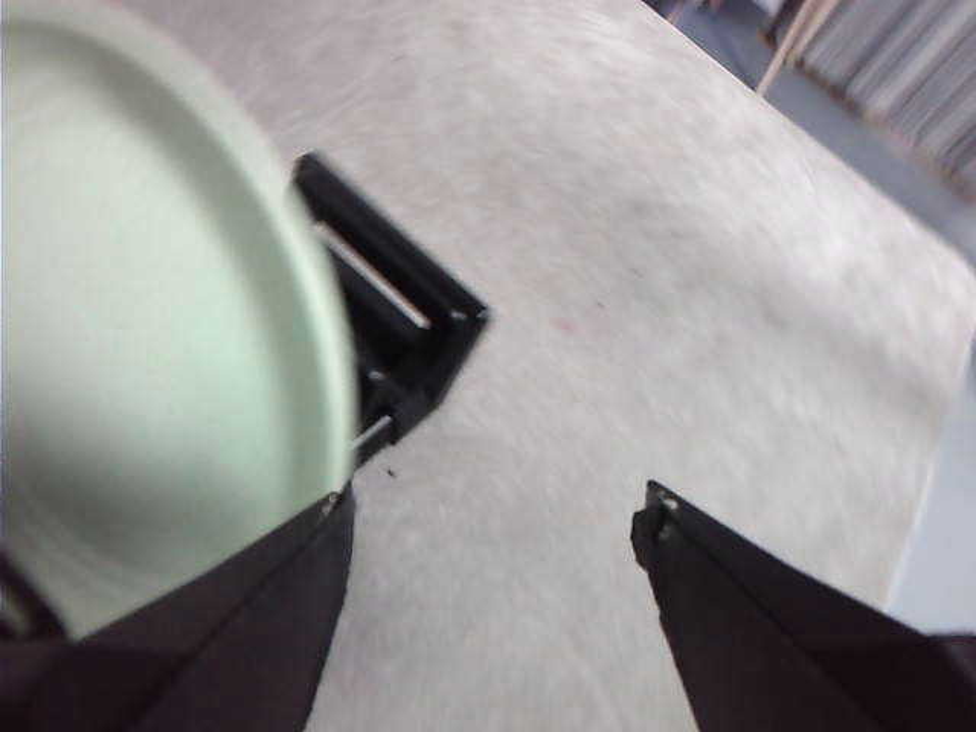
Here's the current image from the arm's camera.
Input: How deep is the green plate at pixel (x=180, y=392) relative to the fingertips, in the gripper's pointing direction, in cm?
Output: 8.5 cm
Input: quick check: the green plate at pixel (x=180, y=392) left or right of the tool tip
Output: left
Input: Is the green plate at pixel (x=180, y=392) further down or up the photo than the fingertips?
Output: up
